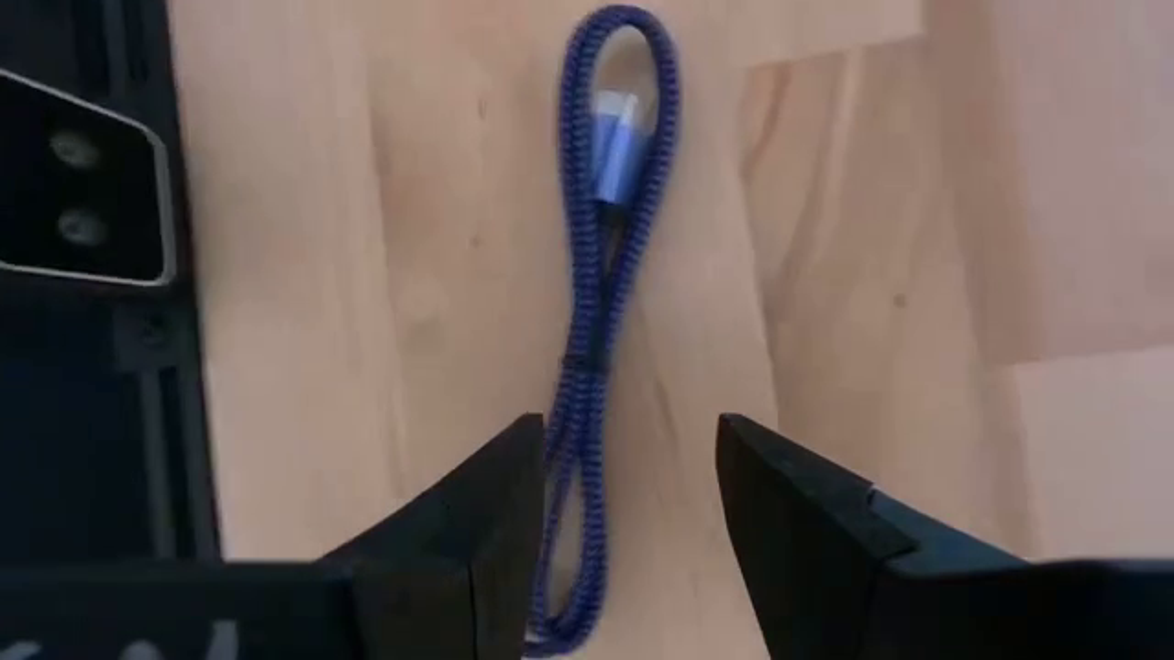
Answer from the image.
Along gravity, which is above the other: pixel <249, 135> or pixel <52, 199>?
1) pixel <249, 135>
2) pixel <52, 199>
2
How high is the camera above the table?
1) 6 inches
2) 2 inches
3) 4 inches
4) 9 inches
1
